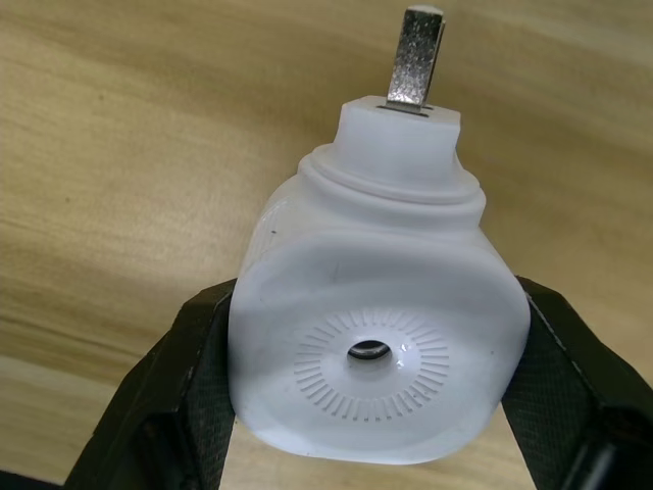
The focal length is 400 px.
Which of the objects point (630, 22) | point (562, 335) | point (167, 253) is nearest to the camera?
point (562, 335)

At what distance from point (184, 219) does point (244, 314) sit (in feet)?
0.186

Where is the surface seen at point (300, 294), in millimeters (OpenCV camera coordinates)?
(-5, 8, 69)

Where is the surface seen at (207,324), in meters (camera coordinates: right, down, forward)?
(-0.022, 0.014, 0.072)

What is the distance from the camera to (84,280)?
12.4 centimetres

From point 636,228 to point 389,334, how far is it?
0.086 meters

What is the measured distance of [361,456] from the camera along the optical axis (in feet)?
0.271

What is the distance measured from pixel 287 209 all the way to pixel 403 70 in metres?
0.033

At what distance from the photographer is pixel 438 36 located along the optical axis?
6.9 cm

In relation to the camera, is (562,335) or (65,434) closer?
(562,335)

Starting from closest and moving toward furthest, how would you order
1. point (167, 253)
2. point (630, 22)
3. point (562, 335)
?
point (562, 335) → point (630, 22) → point (167, 253)

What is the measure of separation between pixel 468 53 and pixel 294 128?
0.047 m

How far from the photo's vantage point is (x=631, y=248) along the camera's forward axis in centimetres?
11.2

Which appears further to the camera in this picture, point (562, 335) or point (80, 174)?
point (80, 174)

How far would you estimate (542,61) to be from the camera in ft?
0.319

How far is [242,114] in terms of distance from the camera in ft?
0.343

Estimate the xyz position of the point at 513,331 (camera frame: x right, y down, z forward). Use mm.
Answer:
(34, 15, 73)

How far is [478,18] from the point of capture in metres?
0.094

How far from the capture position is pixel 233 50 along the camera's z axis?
9.9 centimetres

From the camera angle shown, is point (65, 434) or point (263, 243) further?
point (65, 434)

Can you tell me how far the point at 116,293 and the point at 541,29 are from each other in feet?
0.460

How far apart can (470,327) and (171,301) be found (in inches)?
3.65

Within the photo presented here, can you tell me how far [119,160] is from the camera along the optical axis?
4.34 inches
